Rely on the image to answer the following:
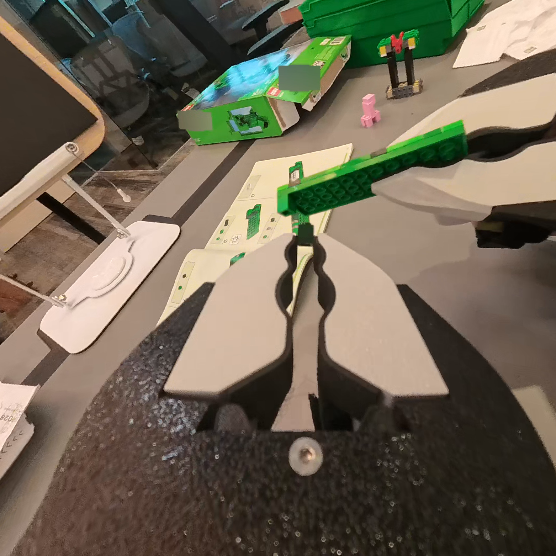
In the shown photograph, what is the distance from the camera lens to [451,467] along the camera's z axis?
4.9cm

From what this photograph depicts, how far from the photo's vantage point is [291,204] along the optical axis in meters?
0.164

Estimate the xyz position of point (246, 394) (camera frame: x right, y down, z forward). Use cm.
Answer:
(-0.7, 2.6, 6.9)

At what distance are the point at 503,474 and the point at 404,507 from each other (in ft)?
0.070

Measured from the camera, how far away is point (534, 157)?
11.1 centimetres

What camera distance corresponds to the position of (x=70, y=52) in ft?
11.169

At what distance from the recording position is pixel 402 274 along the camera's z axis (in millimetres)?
255

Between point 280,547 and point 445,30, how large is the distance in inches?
24.44

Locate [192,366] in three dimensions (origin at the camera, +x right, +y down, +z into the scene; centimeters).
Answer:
(-2.0, 2.1, 7.3)

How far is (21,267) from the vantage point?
105.03 inches

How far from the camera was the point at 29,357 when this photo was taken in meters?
0.454

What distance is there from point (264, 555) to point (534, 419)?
0.203m

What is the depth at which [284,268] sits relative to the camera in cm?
10.3

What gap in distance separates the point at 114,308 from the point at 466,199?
0.440 meters

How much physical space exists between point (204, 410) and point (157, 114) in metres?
3.462

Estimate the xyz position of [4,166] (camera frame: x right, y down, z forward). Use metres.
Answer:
(-0.312, -0.131, 0.351)

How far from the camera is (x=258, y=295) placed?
0.092m

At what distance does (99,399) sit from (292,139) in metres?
0.513
